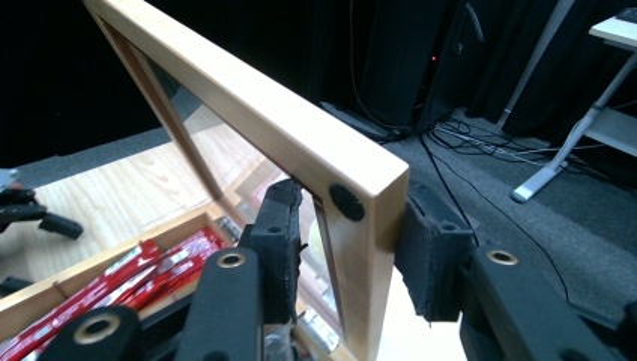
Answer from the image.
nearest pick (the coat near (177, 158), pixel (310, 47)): coat not visible
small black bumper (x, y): (346, 202)
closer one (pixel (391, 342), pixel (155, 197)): pixel (391, 342)
